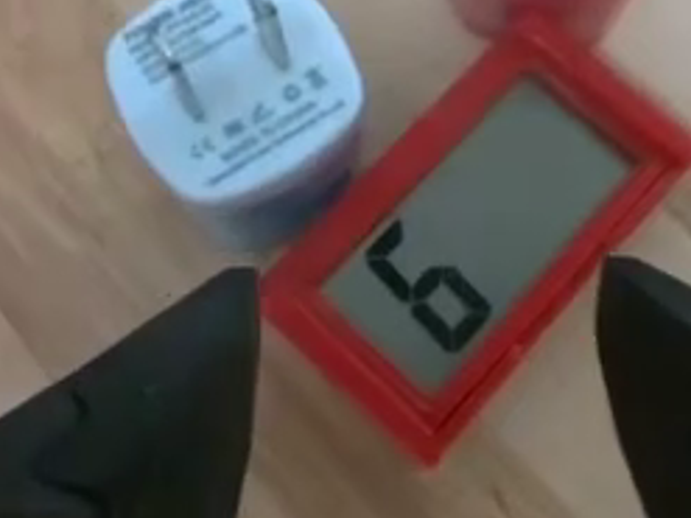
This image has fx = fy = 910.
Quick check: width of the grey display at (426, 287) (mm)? 21
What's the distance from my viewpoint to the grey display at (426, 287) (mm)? 129
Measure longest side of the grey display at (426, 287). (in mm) 45
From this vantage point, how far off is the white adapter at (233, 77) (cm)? 11.7
